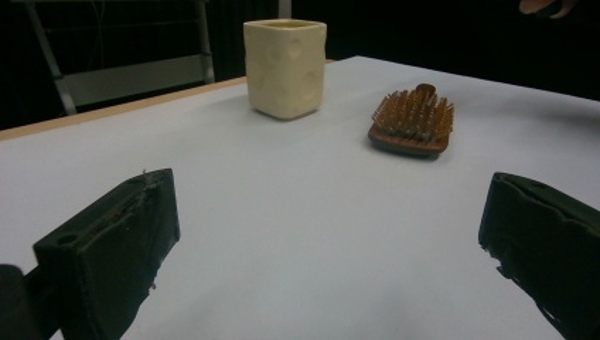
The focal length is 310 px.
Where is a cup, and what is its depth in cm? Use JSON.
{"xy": [283, 41], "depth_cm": 33.9}
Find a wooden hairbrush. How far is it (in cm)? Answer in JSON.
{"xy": [413, 116], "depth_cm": 33.4}
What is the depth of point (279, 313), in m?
0.166
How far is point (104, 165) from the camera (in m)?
0.294
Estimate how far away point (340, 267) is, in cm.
19.5
